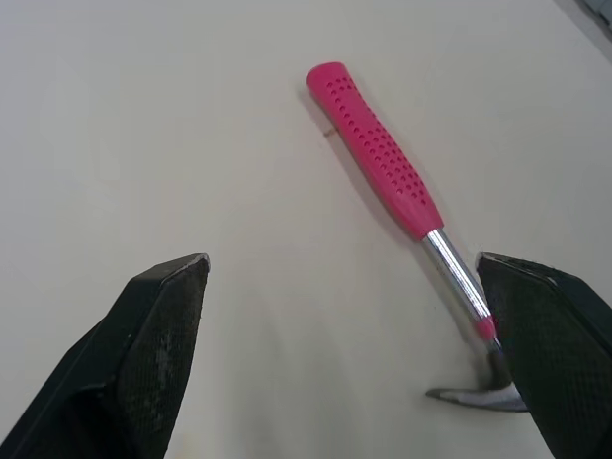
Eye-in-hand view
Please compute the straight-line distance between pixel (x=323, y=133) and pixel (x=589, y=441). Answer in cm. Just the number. 16.2
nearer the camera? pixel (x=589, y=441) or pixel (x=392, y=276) pixel (x=589, y=441)
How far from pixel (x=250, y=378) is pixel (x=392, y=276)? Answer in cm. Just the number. 7.2
